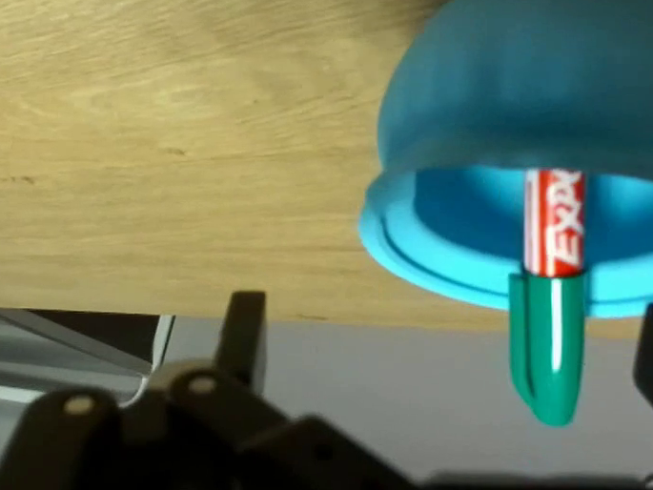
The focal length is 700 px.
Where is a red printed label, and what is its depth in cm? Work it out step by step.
Position in the image: (554, 232)
Edge pixels: (524, 222), (582, 223)
Size in pixels = sqrt((582 - 524)^2 + (223 - 222)^2) = 58 px
Actual size ≈ 1.5 cm
Depth = focal length * actual size / size in pixels = 700 * 1.5 / 58 = 18.1 cm
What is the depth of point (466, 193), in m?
0.21
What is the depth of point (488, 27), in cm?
16.0
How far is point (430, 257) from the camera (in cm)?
20.7
